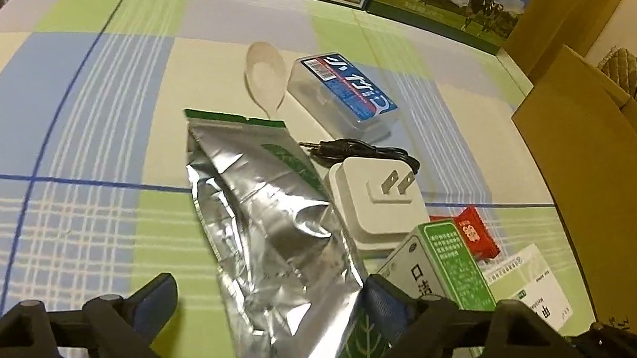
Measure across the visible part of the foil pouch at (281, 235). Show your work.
True size ≈ 6.6 cm
Endpoints: (215, 254), (341, 219)
Apparent size = sqrt((341 - 215)^2 + (254 - 219)^2) = 131 px
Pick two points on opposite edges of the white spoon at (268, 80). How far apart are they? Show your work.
True size ≈ 3.3 cm
Endpoints: (246, 80), (286, 80)
Apparent size = 286 - 246 = 40 px
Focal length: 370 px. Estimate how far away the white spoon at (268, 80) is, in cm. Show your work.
Distance = focal length * true size / apparent size = 370 * 3.3 / 40 = 30.5 cm
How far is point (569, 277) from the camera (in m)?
0.26
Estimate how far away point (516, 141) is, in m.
0.37
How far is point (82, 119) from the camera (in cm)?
23.2
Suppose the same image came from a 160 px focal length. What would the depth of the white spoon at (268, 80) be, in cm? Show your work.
Distance = focal length * true size / apparent size = 160 * 3.3 / 40 = 13.2 cm
